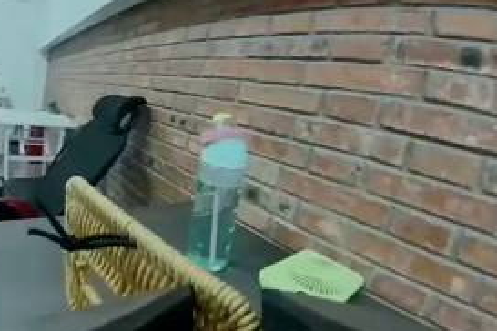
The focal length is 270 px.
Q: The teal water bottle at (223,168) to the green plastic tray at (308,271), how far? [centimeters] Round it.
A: Roughly 24 centimetres
